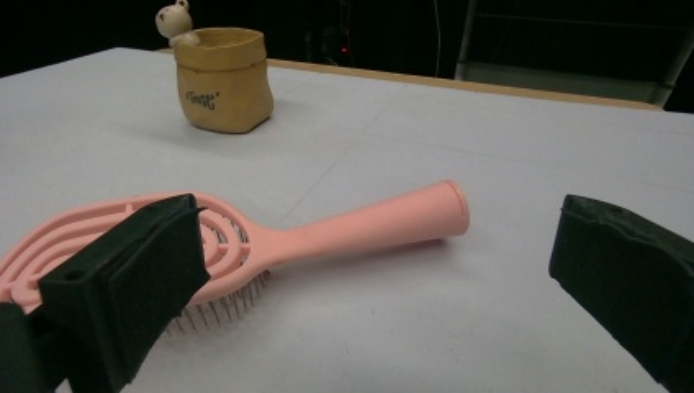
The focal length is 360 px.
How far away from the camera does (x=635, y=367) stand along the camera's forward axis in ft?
0.470

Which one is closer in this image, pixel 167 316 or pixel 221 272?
pixel 167 316

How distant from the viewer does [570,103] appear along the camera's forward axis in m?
0.364

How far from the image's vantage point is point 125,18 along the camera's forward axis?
1105 millimetres

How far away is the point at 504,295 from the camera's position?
173mm

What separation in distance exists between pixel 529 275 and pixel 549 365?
50mm

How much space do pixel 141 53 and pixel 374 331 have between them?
1.980 ft

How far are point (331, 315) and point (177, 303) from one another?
100mm

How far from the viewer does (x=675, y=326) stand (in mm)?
62

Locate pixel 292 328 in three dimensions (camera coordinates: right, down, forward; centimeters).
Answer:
(-2.4, 6.0, 16.0)

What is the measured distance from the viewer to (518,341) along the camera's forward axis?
6.02 inches

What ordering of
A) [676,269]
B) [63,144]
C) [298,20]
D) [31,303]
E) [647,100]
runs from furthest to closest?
[298,20]
[647,100]
[63,144]
[31,303]
[676,269]

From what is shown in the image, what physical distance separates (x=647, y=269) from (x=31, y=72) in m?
0.665

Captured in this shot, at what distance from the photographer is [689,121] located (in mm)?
322

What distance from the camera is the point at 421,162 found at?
0.906 ft

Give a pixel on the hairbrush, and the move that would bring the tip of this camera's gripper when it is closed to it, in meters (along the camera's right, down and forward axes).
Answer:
(328, 234), offset (-0.018, 0.012, 0.059)

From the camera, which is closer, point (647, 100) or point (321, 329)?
point (321, 329)

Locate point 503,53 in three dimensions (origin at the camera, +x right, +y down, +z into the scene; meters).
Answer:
(0.671, -0.611, 1.513)
